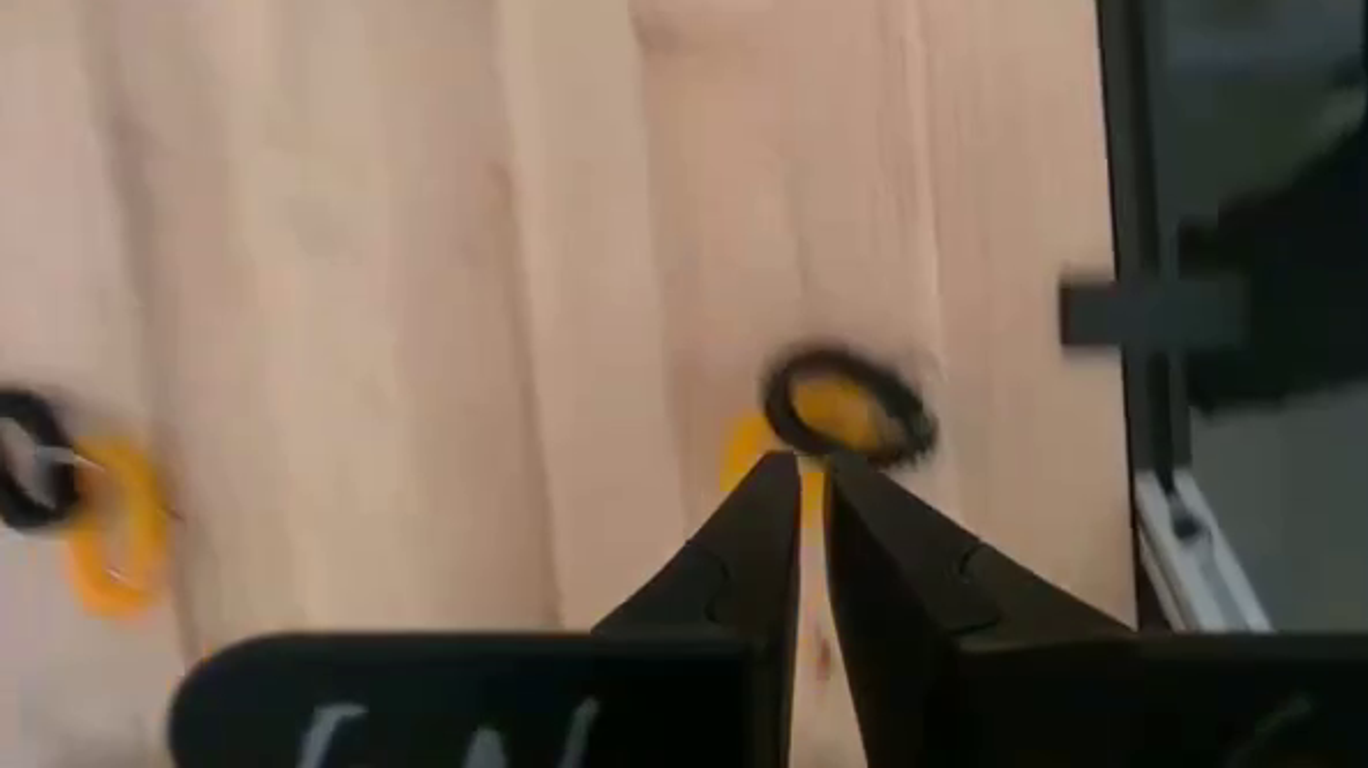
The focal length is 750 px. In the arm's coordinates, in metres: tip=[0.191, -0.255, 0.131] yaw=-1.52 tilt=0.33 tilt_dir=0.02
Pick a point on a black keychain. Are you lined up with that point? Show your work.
Black keychain: at (42, 510)
Where the gripper would land: (772, 408)
Gap right in the picture ≈ -0.249 m
Gap up in the picture ≈ -0.035 m
Picture right, in the arm's axes = (cos(yaw), sin(yaw)) = (cos(-1.52), sin(-1.52)) = (0.051, -0.999)
Picture up, in the arm's axes = (-sin(yaw), cos(yaw)) = (0.999, 0.051)
Move = gap right × picture right + gap up × picture up = -0.249 × (0.051, -0.999) + (-0.035) × (0.999, 0.051) = (-0.048, 0.247) m
New position = tip + move = (0.191, -0.255) + (-0.048, 0.247) = (0.143, -0.008) m
Length of the move = √((-0.048)² + 0.247²) = 0.252 m
Lined up (within 0.02 m)? 0.252 ≥ 0.02, so no
